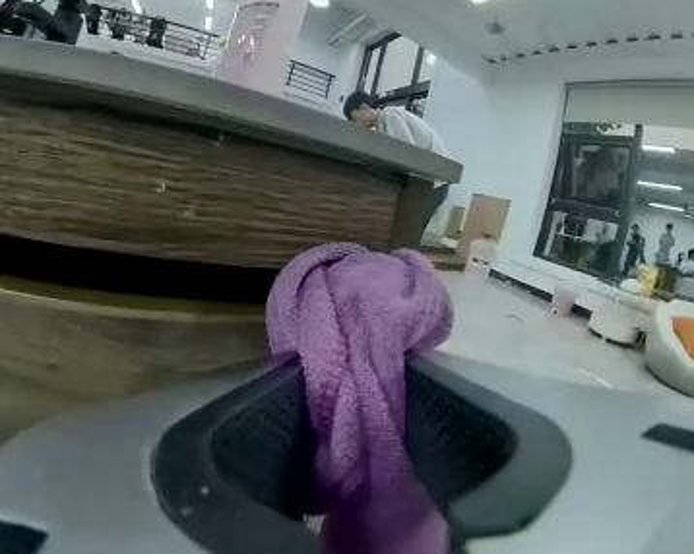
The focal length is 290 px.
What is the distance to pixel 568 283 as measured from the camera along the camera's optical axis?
269.1 cm

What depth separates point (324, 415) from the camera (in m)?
0.094

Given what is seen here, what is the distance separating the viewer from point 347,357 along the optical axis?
0.091m

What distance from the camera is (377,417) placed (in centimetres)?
9.1

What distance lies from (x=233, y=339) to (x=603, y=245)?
3812mm

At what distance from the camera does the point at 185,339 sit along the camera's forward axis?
0.113 metres

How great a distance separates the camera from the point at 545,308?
8.820ft

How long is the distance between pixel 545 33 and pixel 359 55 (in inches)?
170.55

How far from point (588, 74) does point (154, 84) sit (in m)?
4.143

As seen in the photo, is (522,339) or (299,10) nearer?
(299,10)

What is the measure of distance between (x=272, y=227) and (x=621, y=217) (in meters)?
3.803

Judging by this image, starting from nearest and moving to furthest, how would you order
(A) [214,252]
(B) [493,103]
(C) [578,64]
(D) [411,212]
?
(A) [214,252] → (D) [411,212] → (C) [578,64] → (B) [493,103]

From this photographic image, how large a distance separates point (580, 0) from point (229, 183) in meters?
3.450

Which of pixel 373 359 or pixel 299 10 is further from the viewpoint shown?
pixel 299 10

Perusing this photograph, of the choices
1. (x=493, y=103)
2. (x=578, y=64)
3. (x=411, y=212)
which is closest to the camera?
(x=411, y=212)

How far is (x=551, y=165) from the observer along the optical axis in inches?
114.22

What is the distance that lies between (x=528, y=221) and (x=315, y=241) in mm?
3800

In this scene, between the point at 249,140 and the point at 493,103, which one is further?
the point at 493,103

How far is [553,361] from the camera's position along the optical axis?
1.630 m

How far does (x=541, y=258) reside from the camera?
10.497ft

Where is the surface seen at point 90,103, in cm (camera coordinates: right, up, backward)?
(-8.5, 5.1, -6.6)

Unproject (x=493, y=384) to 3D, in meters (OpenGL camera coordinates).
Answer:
(0.039, -0.030, -0.075)

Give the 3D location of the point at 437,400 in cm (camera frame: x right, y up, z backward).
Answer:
(2.5, -3.6, -8.3)
